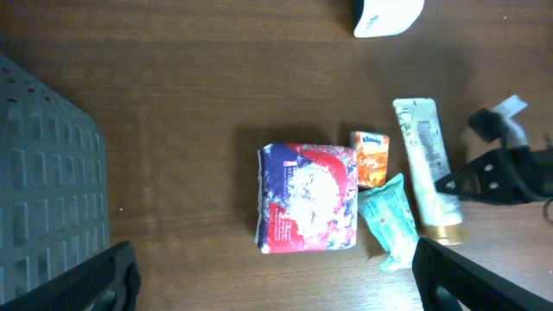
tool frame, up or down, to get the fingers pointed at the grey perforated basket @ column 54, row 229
Down.

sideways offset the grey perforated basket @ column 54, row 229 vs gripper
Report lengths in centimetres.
Left by 18.7 cm.

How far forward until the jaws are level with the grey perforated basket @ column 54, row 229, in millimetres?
111 mm.

